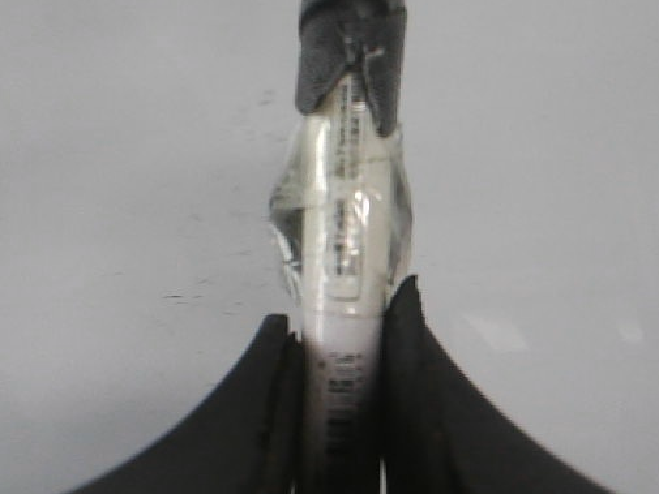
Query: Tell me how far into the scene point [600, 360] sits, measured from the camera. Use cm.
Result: 29.2
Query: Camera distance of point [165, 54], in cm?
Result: 23.2
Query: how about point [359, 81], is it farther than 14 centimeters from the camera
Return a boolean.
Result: false
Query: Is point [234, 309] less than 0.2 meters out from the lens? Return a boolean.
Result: false
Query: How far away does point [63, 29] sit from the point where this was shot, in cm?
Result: 22.8
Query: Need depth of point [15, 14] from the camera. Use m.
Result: 0.225
